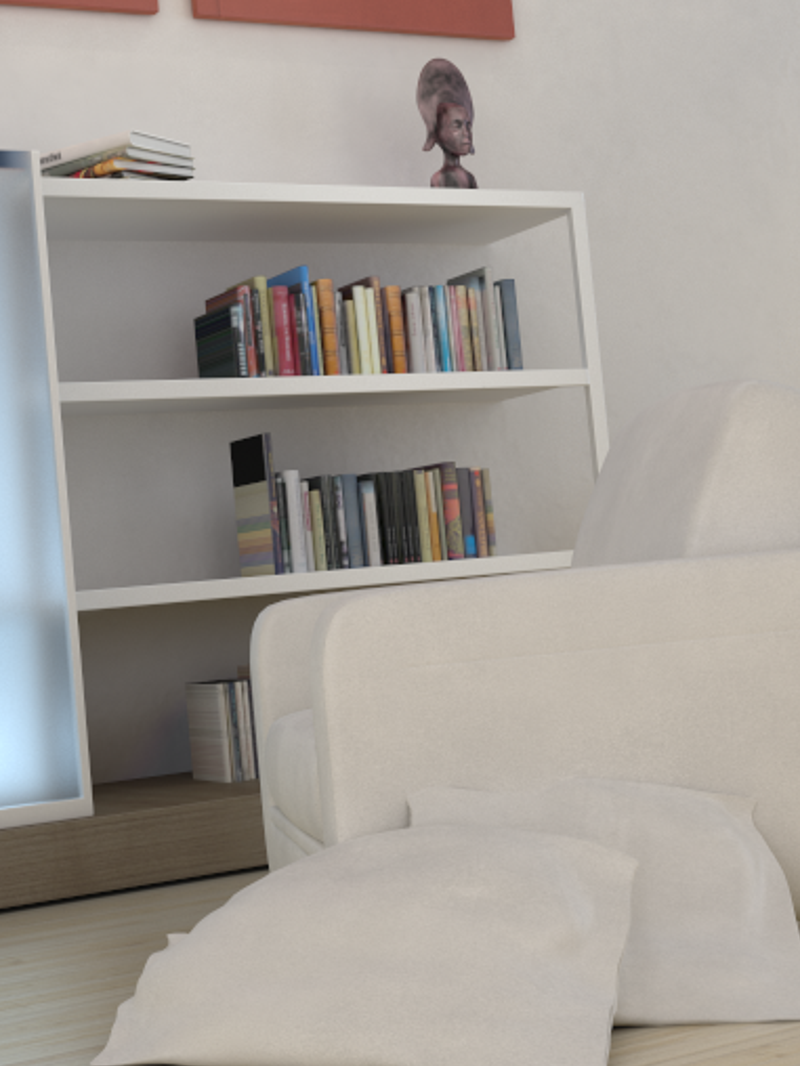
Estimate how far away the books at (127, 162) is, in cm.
449.4
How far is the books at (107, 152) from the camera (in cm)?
449.6
